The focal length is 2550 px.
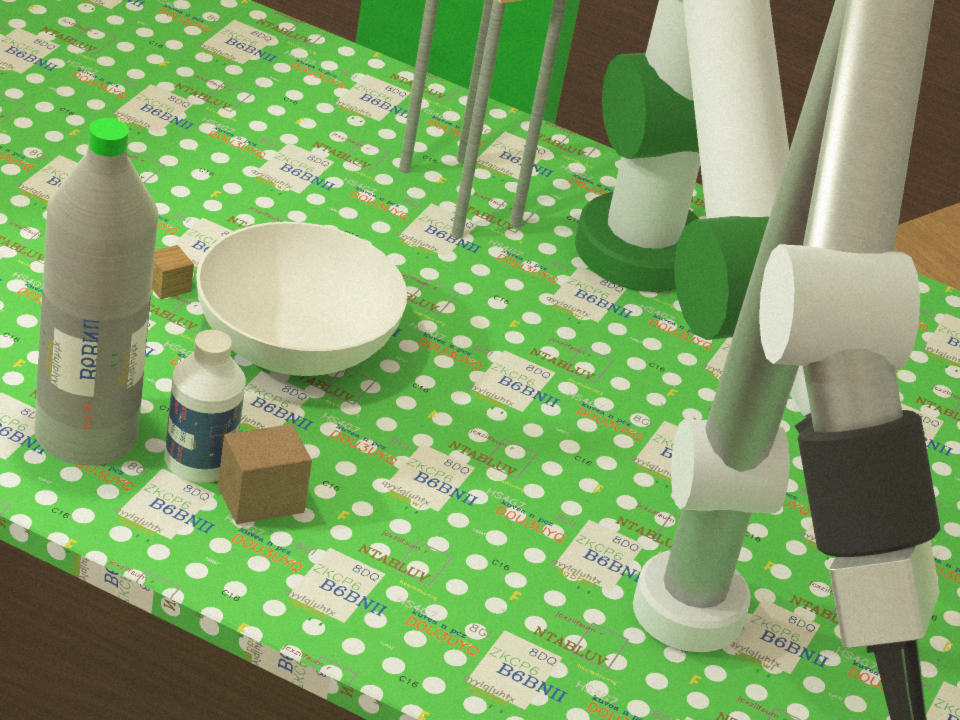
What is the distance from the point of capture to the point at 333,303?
2.352 metres

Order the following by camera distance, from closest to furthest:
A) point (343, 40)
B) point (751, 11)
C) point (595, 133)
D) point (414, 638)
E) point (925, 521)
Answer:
point (925, 521) → point (414, 638) → point (751, 11) → point (343, 40) → point (595, 133)

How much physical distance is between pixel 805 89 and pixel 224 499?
255.5 centimetres

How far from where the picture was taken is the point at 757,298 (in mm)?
1876

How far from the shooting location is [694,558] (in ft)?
6.704

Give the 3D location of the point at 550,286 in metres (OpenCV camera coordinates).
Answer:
(0.067, -0.070, 2.442)

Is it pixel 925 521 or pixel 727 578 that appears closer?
pixel 925 521

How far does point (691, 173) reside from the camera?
2.415 meters

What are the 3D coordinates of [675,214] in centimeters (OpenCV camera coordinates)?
(18.7, -13.9, 243.9)

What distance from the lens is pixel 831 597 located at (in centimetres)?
215.9

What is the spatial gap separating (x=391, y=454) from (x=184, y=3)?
2.427ft

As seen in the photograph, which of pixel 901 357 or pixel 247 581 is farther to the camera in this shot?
pixel 247 581

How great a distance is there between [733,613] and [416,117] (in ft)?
2.232

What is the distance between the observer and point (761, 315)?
1.547 metres

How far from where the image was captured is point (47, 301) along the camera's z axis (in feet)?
6.768

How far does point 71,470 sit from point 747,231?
0.597 m

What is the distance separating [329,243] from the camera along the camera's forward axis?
2356 mm
